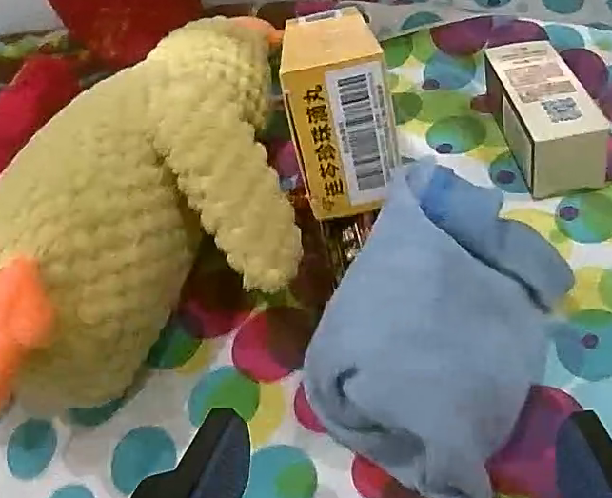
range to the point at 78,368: 15.8 centimetres
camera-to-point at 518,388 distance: 13.5 centimetres
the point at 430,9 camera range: 26.5 centimetres
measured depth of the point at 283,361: 18.3 centimetres
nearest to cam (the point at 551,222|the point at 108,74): The point at 551,222
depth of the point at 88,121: 17.1 centimetres
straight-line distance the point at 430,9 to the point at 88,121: 17.6 centimetres
